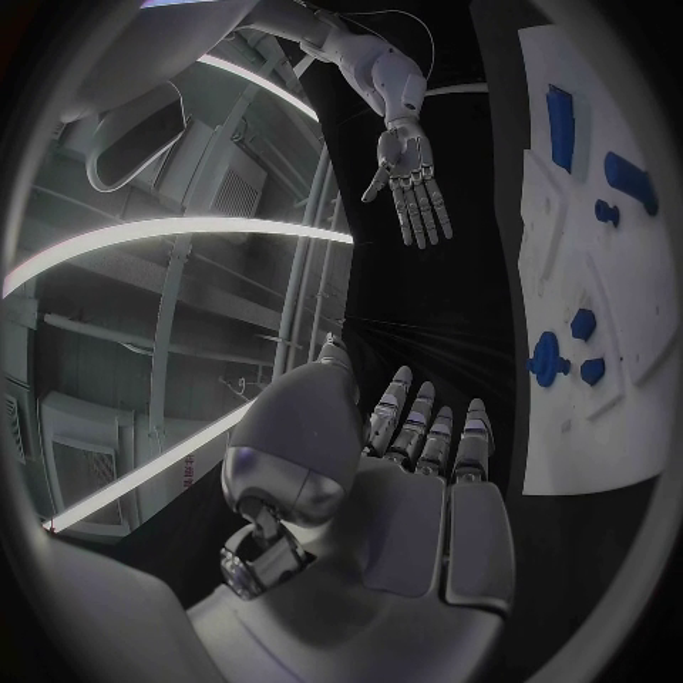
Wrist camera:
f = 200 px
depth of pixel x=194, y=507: 24 in
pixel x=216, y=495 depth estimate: 27 in
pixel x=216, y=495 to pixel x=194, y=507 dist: 5 in
